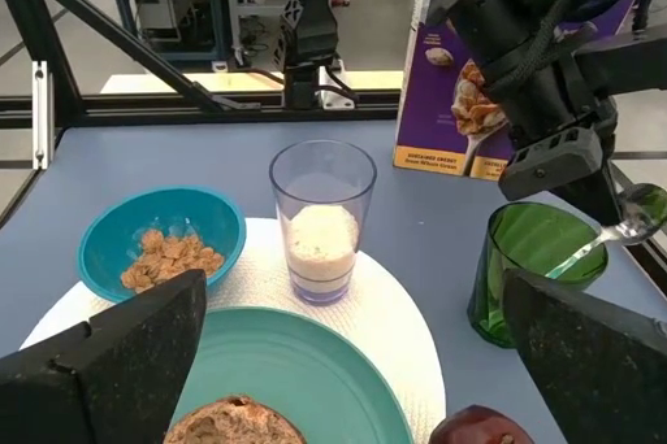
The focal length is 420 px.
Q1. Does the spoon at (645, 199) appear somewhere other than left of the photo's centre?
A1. yes

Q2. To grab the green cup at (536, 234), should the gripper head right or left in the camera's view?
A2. right

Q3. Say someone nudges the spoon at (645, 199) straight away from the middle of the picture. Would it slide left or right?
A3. right

